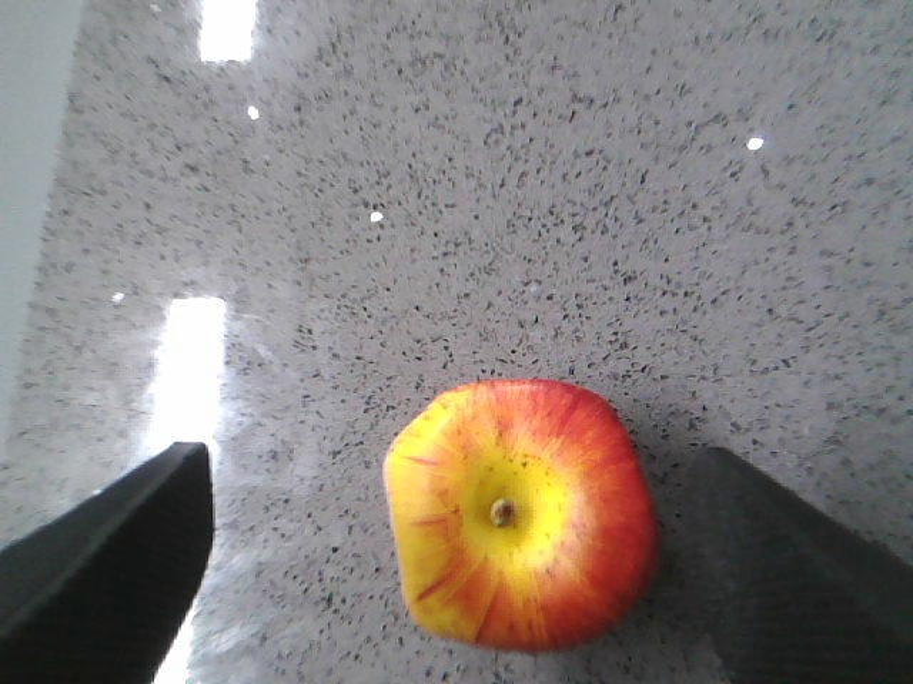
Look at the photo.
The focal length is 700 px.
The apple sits 160 mm from the camera.
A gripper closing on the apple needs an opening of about 58 mm.
